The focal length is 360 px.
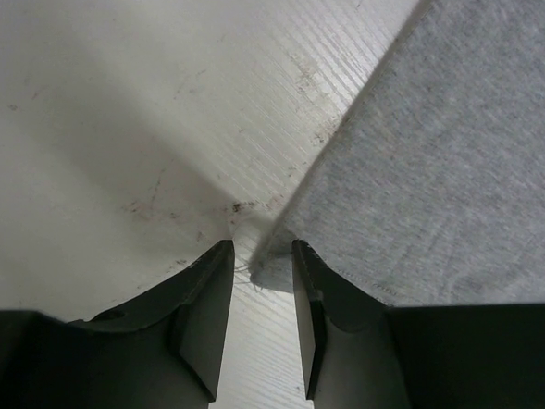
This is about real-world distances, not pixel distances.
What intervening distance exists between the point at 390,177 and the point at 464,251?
62 millimetres

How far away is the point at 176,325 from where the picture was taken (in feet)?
0.24

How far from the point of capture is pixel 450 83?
143 mm

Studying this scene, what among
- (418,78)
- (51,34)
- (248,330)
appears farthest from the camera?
(248,330)

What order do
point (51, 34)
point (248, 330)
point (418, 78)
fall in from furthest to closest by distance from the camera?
point (248, 330) → point (418, 78) → point (51, 34)

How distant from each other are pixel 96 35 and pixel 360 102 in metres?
0.10

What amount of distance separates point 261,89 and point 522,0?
105mm

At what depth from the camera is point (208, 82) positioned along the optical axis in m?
0.13

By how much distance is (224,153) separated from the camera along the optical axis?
13.7 cm

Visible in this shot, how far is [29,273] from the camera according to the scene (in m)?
0.14

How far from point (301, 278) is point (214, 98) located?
70 millimetres

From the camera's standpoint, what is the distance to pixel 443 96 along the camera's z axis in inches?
5.69

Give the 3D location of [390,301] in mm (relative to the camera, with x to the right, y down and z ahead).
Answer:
(59, 49, 181)

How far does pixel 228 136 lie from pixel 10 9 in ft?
0.25

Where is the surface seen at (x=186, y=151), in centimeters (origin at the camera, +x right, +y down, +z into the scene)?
(-3.2, -2.0, 13.5)

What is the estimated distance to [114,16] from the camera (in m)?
0.12

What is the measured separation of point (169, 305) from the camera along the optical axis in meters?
0.08

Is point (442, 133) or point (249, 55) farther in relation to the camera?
point (442, 133)

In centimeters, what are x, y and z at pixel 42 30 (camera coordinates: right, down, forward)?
(-7.2, -5.4, 11.2)

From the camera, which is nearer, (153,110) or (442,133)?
(153,110)

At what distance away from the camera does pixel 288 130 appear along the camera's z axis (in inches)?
5.46

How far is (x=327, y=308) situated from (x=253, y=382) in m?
0.13

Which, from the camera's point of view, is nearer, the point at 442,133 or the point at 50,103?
the point at 50,103
